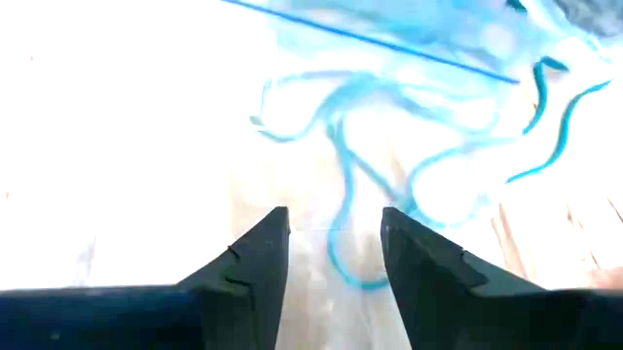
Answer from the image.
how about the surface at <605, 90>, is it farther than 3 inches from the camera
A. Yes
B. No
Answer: A
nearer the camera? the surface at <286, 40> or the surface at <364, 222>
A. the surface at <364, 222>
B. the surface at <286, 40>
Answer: A
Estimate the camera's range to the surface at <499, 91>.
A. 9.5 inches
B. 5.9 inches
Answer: B
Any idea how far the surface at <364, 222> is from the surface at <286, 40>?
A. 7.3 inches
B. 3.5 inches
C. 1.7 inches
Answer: B
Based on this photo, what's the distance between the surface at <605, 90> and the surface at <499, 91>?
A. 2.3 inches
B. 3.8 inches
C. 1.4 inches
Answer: A
